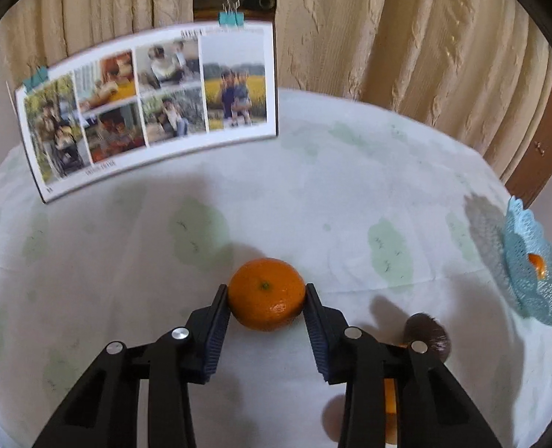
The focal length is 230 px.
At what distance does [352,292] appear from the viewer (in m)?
0.149

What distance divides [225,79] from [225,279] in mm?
195

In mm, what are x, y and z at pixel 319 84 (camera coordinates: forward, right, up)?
(491, 114, 355)

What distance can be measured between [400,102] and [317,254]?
0.551 metres

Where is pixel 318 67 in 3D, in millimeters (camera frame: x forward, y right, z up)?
(461, 109, 388)

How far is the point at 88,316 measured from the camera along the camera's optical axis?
0.350 feet

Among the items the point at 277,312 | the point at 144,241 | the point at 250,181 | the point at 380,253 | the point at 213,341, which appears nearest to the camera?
the point at 213,341

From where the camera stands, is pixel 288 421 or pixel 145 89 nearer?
pixel 288 421

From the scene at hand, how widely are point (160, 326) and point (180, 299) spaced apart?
0.023 m

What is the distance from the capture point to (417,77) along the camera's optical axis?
473mm

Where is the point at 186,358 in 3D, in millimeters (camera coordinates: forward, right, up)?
(61, -29, -44)

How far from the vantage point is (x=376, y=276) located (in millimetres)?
158

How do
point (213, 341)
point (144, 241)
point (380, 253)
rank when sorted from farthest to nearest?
point (380, 253) → point (144, 241) → point (213, 341)

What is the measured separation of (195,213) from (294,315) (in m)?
0.114

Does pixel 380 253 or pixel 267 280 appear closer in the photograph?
pixel 267 280

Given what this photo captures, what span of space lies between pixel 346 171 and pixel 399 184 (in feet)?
0.229

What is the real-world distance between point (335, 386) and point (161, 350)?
0.104 meters

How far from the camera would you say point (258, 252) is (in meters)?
0.160

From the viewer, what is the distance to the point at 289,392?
0.338ft

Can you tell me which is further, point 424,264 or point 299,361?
point 424,264

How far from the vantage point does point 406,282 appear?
0.158m

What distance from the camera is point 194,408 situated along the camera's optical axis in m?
0.089

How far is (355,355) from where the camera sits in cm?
6.2
